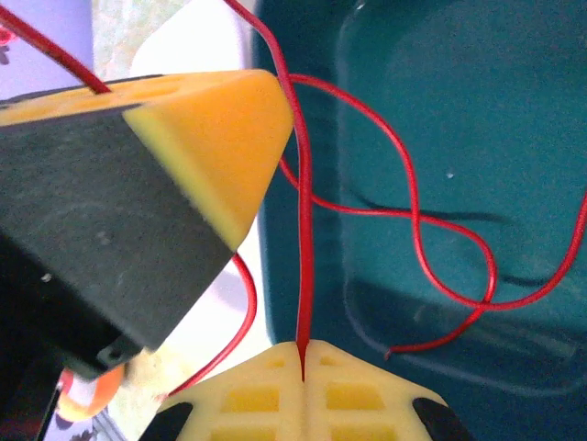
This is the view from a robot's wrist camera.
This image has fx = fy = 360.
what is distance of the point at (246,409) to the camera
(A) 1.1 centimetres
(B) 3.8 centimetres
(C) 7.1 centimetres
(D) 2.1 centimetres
C
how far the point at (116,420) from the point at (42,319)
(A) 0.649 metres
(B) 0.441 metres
A
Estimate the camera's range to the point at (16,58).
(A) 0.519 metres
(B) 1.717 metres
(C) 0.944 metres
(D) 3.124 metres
A
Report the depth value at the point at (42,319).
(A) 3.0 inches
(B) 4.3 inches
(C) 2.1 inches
A
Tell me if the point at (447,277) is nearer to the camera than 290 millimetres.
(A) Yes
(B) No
A
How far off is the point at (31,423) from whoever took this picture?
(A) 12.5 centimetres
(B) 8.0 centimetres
B
